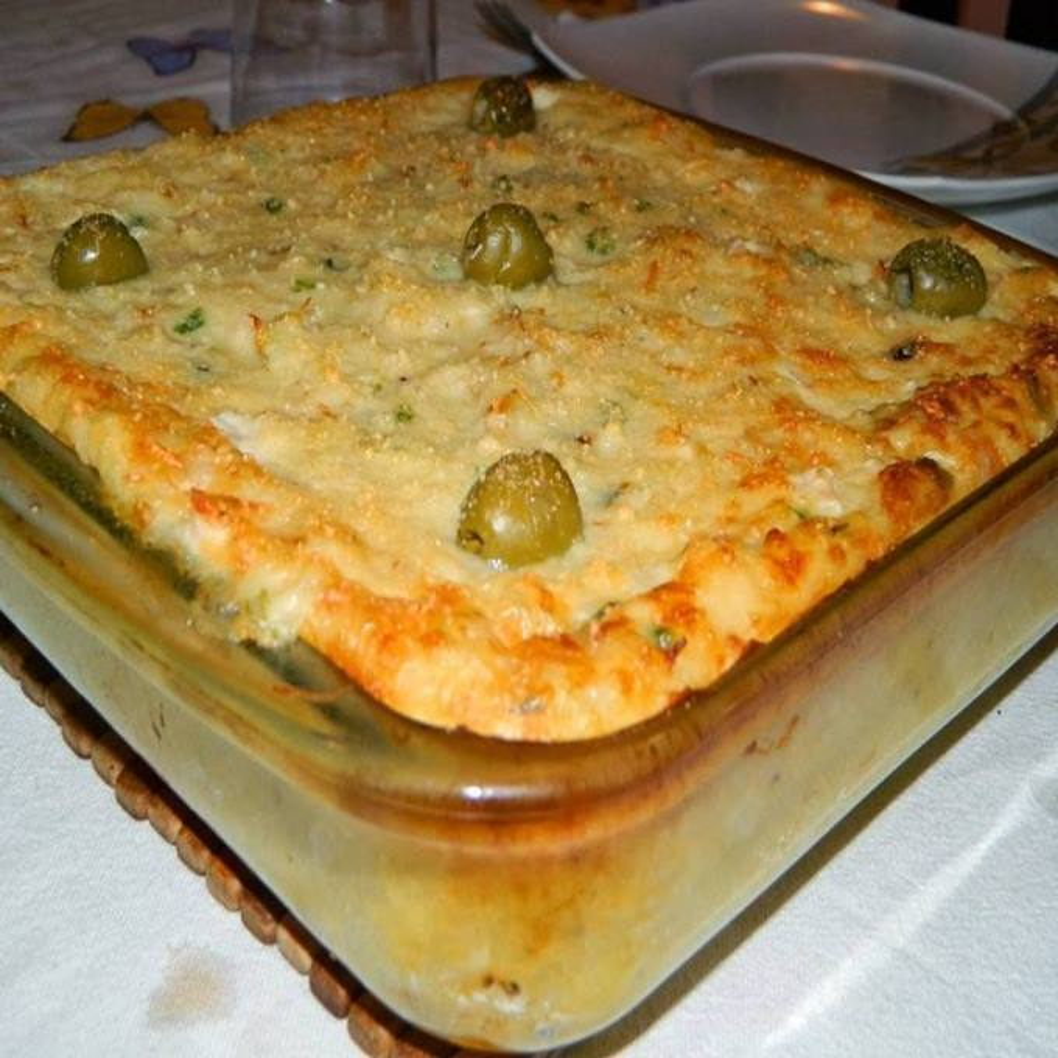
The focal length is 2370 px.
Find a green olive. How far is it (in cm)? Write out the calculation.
Location: (520, 511)
Edges: (461, 546), (571, 481)
Span in the image = sqrt((571 - 461)^2 + (546 - 481)^2) = 128 px
Actual span: about 1.9 cm
Distance from the camera = focal length * actual span / span in the image = 2370 * 1.9 / 128 = 35.2 cm
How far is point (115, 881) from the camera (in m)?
0.385
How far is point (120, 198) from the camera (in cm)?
45.4
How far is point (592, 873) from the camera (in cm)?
31.3
